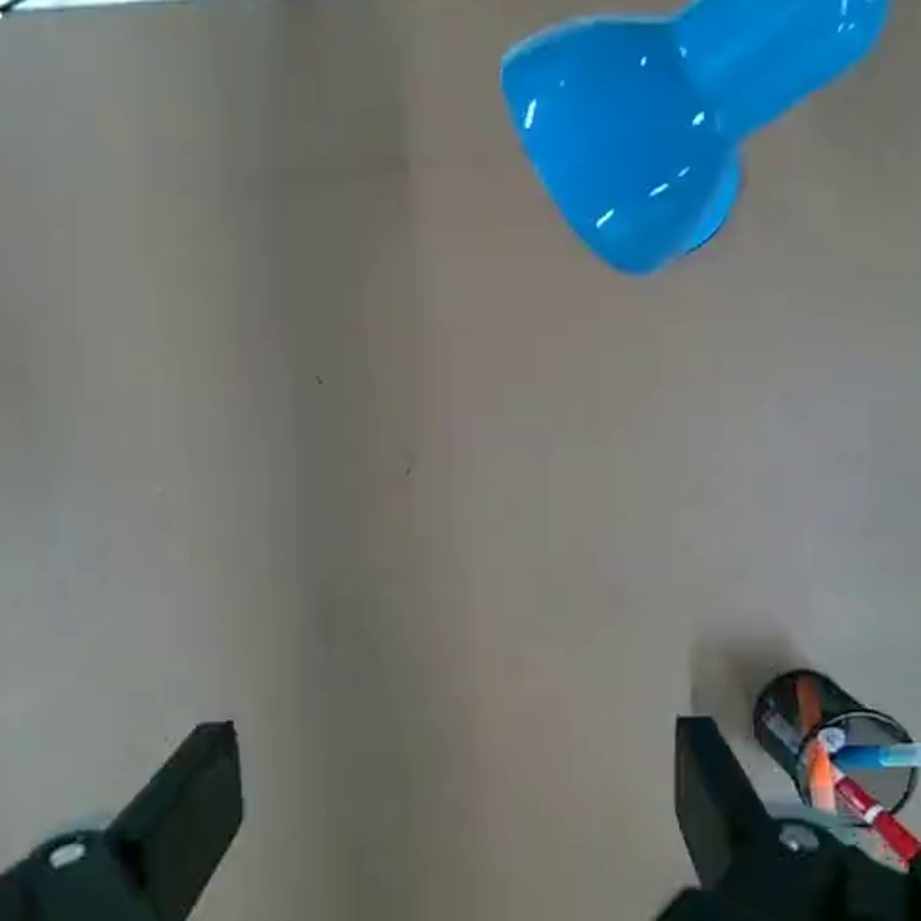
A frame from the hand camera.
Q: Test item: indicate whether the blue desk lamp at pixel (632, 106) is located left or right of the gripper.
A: Right, no doubt.
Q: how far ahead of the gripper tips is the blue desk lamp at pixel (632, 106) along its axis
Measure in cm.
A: 14.4 cm or so.
